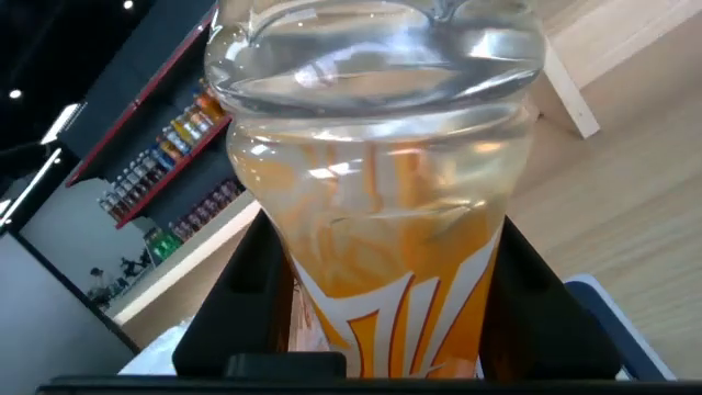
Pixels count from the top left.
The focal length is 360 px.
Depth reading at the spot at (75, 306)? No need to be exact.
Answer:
565 millimetres
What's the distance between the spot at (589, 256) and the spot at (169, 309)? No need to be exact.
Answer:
688 millimetres
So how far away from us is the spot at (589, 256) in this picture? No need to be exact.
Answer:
283 millimetres
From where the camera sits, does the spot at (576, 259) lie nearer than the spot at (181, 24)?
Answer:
Yes
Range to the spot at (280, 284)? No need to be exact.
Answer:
84 millimetres
